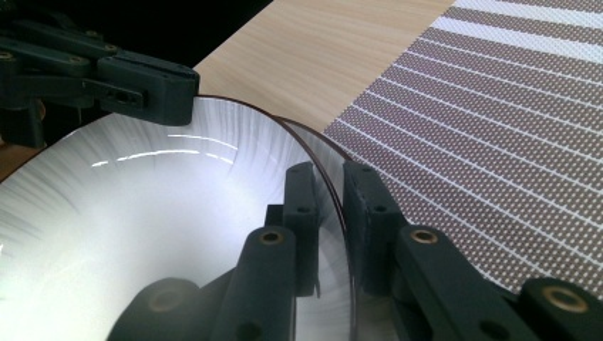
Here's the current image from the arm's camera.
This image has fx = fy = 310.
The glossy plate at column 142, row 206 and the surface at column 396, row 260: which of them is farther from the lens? Of the glossy plate at column 142, row 206 and the surface at column 396, row 260, the camera is farther from the glossy plate at column 142, row 206.
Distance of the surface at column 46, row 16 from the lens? The camera is separated from the surface at column 46, row 16 by 15.9 centimetres.
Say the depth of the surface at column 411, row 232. By my estimate, the surface at column 411, row 232 is 7.0 centimetres from the camera.
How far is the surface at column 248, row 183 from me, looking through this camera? The surface at column 248, row 183 is at a depth of 16.6 centimetres.
